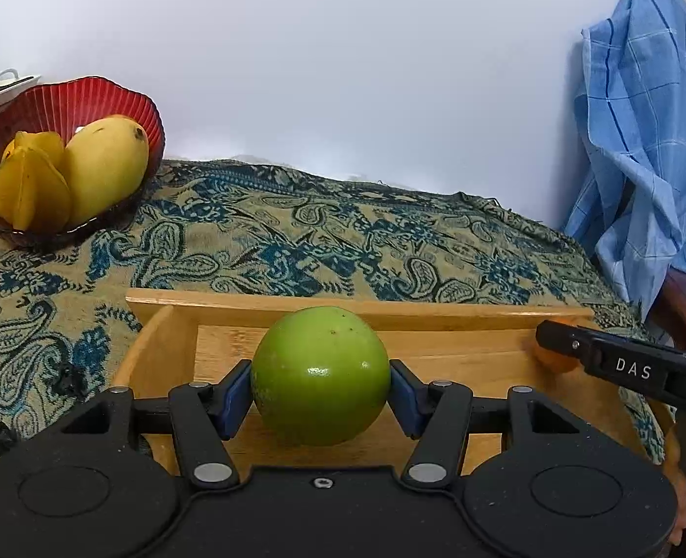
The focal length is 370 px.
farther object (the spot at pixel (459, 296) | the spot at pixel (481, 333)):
the spot at pixel (459, 296)
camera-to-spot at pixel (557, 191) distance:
0.671 m
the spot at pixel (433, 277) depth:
0.322 m
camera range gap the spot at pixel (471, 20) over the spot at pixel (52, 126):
0.143 m
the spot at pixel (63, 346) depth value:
0.167 m
